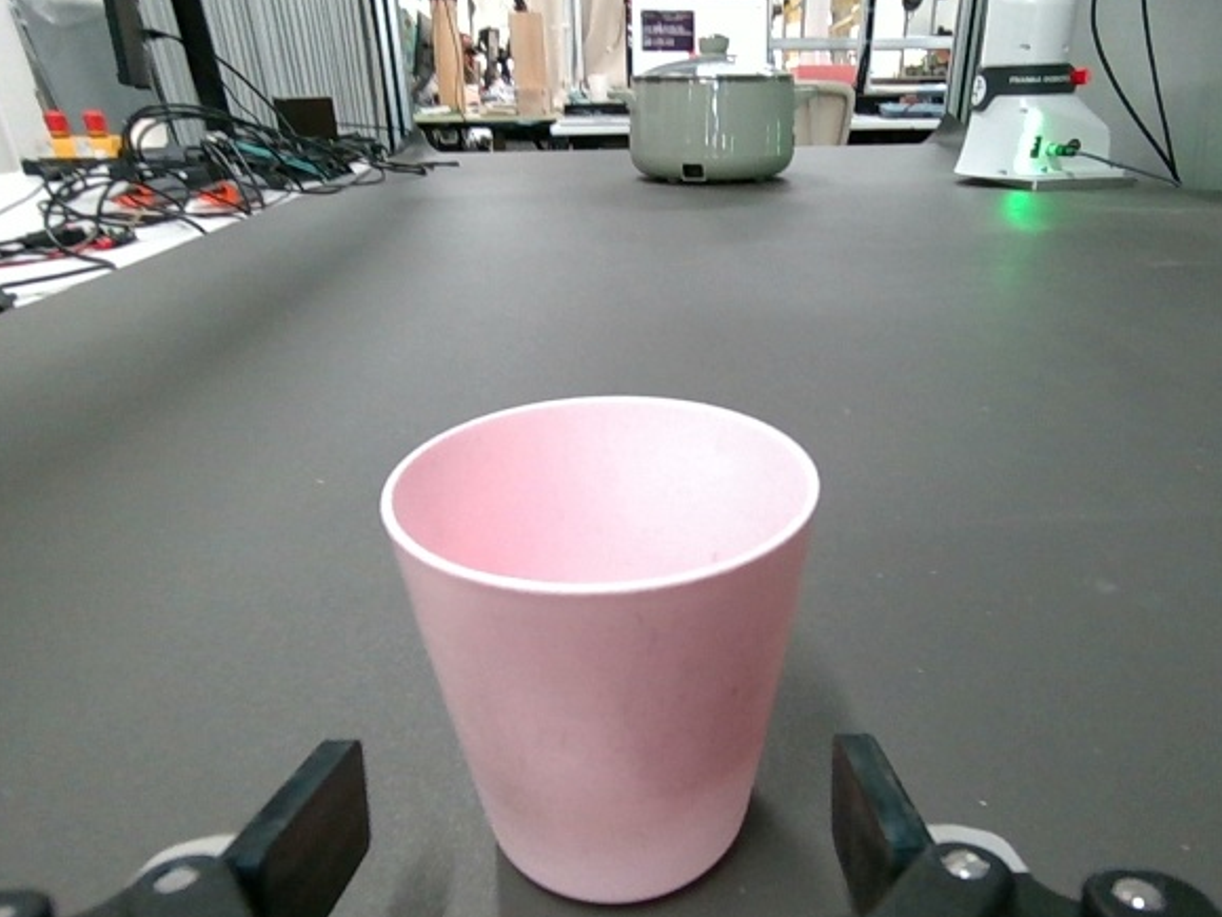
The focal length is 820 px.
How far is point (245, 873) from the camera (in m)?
0.115
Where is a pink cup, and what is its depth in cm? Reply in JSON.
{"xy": [599, 551], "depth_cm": 18.6}
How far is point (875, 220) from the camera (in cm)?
87.6
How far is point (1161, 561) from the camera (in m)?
0.266
